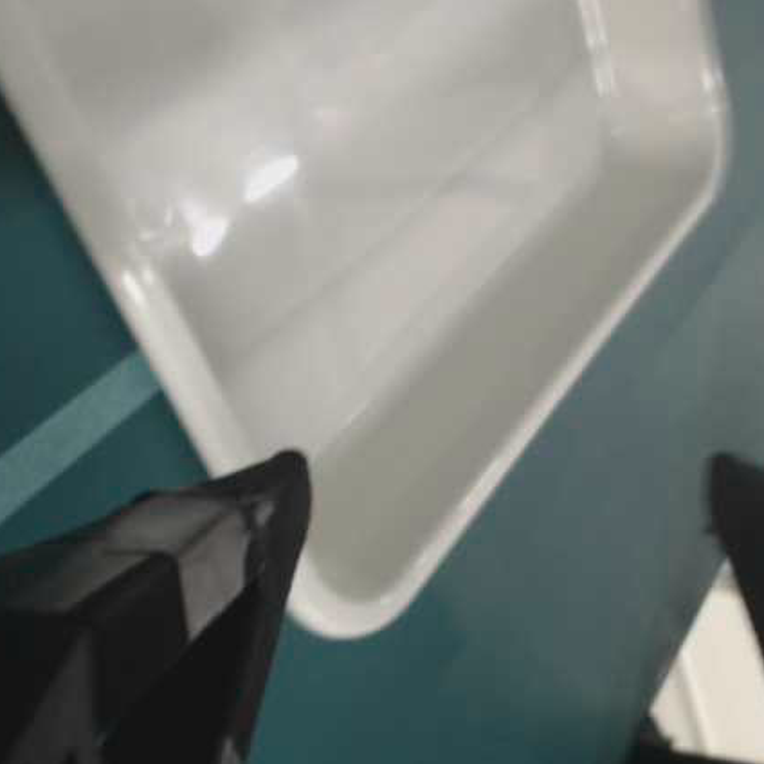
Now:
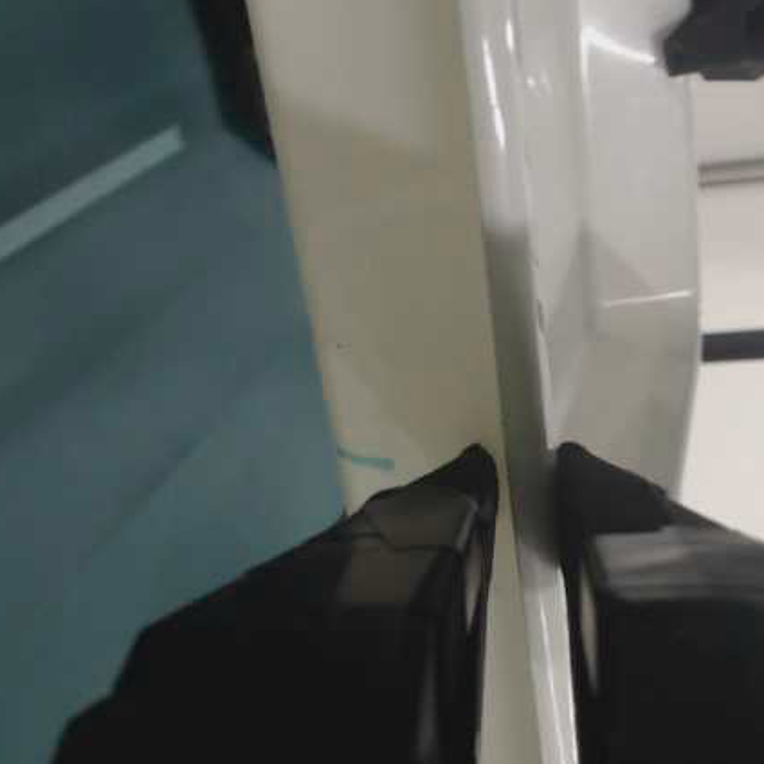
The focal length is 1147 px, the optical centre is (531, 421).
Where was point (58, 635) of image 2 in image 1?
[641, 414]
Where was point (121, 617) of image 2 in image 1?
[684, 404]
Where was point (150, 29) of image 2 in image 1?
out of view
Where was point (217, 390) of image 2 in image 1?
[761, 176]
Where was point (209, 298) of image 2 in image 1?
[761, 74]
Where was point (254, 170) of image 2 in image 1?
out of view
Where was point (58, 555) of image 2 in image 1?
[645, 332]
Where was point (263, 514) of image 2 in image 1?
out of view
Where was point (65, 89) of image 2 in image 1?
out of view
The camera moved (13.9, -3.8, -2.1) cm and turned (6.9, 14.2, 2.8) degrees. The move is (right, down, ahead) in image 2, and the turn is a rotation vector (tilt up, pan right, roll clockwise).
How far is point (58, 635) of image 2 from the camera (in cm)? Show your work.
In image 1: (641, 414)
Lens distortion: small
Without the rotation = (641, 414) rotated by (-6.9, -14.2, -2.8) degrees = (358, 555)
Parallax in x = 358 − 58 = 300 px
Pixels from centre = 358 − 531 = -173 px
Depth = (focal length × move right − pixels from centre × move ahead) ÷ parallax = (1147 × 13.9 − (-173) × (-2.1)) ÷ 300 = (15943.3 − 363.3) ÷ 300 = 15580 ÷ 300 = 51.9 cm
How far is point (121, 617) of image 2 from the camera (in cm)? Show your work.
In image 1: (684, 404)
Lens distortion: small
Without the rotation = (684, 404) rotated by (-6.9, -14.2, -2.8) degrees = (400, 543)
Parallax in x = 400 − 121 = 279 px
Pixels from centre = 400 − 531 = -131 px
Depth = (focal length × move right − pixels from centre × move ahead) ÷ parallax = (1147 × 13.9 − (-131) × (-2.1)) ÷ 279 = (15943.3 − 275.1) ÷ 279 = 15668.2 ÷ 279 = 56.2 cm
